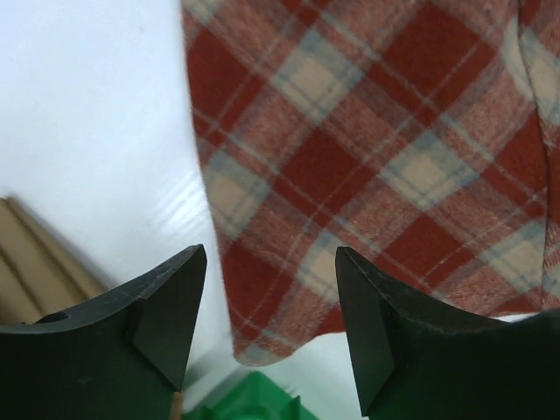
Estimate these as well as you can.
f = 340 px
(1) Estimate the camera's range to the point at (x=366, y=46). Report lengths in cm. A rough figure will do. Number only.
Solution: 21
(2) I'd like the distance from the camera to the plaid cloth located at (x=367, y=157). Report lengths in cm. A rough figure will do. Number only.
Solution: 22
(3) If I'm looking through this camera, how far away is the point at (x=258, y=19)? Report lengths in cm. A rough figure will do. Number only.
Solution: 21
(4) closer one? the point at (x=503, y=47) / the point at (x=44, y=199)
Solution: point at (x=503, y=47)
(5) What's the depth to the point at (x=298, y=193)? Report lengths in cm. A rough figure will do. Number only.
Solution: 23
